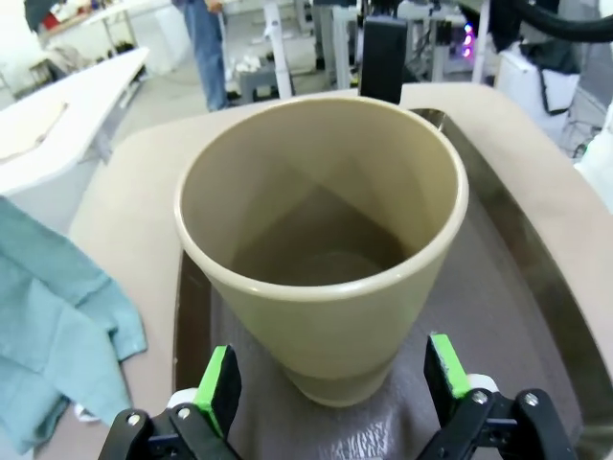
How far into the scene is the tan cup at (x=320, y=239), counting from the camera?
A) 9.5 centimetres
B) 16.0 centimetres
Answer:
B)
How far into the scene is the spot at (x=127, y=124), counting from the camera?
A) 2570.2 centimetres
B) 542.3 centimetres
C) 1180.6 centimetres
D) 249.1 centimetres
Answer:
D)
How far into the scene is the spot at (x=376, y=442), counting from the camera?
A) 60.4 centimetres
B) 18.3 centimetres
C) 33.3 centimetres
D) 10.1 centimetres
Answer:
B)
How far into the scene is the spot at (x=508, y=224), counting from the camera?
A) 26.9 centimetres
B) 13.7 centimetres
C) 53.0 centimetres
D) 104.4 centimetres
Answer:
A)
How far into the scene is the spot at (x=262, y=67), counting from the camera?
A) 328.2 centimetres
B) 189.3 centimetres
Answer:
B)
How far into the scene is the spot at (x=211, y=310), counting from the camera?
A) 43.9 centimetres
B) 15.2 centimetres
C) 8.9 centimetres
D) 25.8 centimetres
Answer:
D)
